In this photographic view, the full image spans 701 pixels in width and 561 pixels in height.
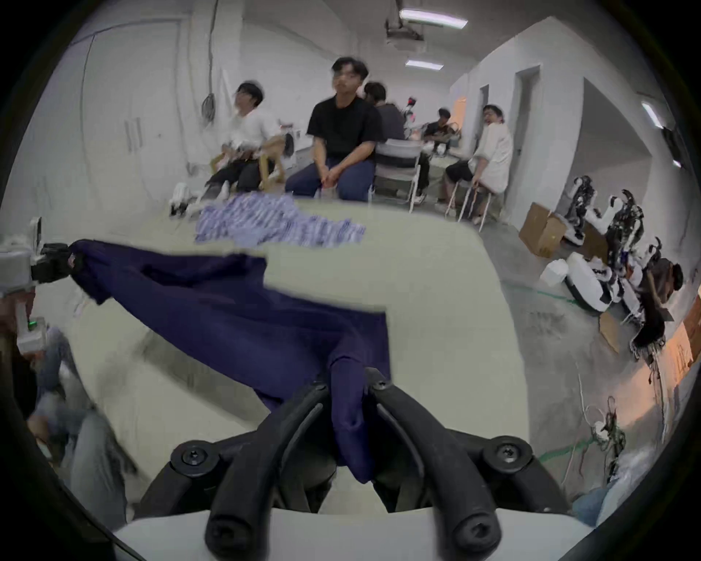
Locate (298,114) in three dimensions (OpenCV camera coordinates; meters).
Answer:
(-1.276, -4.051, 3.878)

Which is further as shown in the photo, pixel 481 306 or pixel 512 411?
pixel 481 306

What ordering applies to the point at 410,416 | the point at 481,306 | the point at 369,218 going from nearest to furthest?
the point at 410,416
the point at 481,306
the point at 369,218

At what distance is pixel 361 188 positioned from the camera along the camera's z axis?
1.07m

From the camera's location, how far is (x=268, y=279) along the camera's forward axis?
54.0 centimetres

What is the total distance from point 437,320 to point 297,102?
18.370ft

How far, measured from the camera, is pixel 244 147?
123.5 centimetres

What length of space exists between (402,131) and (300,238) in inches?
53.02

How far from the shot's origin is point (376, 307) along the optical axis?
1.586ft

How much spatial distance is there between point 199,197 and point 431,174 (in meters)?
2.19

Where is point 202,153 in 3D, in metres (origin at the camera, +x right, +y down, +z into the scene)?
(-1.506, -1.304, 1.491)

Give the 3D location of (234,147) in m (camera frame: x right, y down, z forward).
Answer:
(-0.901, -1.036, 1.229)

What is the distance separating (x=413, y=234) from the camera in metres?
0.74

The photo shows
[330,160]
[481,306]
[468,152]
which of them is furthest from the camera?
[468,152]

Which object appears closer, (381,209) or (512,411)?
(512,411)

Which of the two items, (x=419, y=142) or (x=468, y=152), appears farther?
(x=468, y=152)

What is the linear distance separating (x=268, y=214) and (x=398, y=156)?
4.115ft

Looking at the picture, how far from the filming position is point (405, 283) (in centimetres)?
54.6

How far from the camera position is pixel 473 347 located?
0.40m

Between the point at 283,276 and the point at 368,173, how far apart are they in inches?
36.82

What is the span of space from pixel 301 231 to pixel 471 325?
60.3 centimetres

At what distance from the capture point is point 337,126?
3.448 feet

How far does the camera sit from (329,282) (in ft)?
1.77
